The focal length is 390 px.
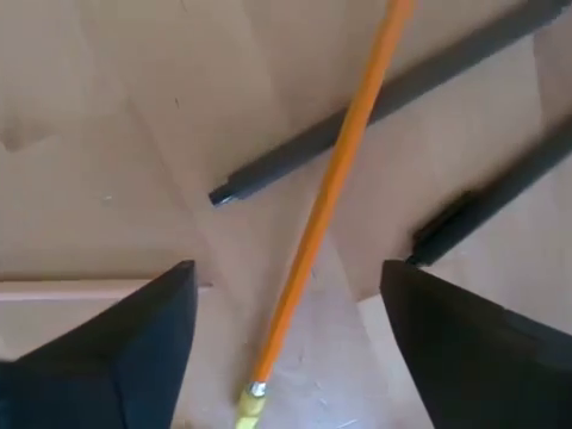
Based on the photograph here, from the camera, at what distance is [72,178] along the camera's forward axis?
0.435ft

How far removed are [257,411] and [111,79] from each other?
0.153 metres

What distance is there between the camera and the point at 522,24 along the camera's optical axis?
5.73 inches

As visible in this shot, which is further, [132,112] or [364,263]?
[364,263]

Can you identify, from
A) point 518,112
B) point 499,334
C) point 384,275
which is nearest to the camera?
point 499,334

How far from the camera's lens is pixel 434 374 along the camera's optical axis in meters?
0.084

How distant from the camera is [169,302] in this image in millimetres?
81

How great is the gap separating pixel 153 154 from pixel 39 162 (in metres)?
0.040

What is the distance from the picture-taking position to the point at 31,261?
0.139 metres

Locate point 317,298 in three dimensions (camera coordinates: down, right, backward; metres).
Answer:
(0.036, 0.013, -0.168)

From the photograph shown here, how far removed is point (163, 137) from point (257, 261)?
2.40 inches

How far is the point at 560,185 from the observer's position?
0.171 metres

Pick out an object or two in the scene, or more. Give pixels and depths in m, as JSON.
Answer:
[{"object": "orange pencil", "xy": [329, 204], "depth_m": 0.136}, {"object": "wood-coloured pencil", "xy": [13, 290], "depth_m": 0.141}]

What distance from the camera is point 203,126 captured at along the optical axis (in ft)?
0.446

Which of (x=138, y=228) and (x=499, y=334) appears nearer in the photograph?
(x=499, y=334)

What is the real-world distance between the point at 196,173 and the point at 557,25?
0.467 feet

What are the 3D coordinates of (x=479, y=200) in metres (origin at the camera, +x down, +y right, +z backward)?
(-0.006, 0.078, -0.165)

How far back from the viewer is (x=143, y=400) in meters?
0.071
